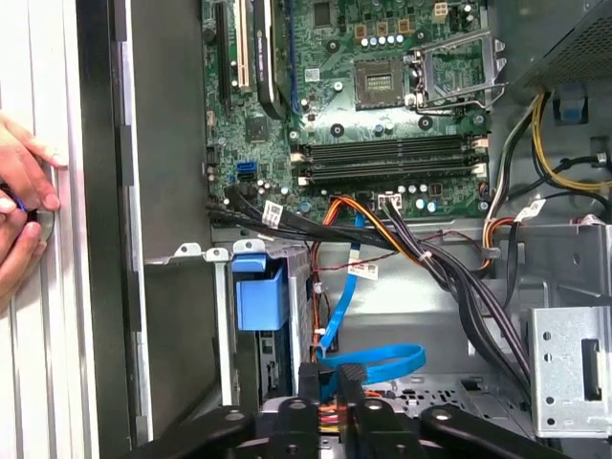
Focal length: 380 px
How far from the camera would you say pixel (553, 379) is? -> 18cm
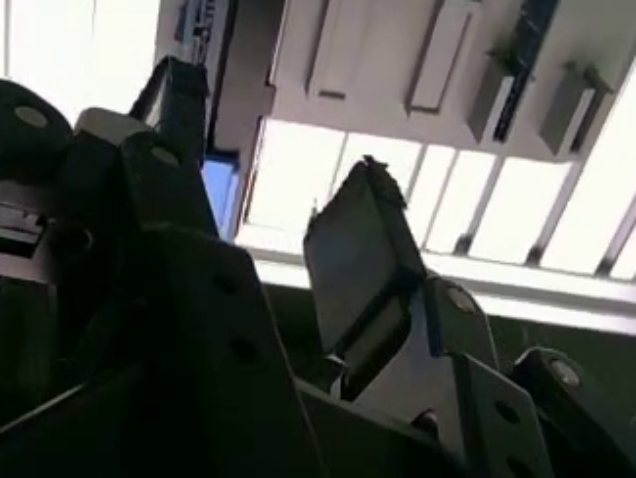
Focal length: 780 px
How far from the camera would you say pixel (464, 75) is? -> 36cm
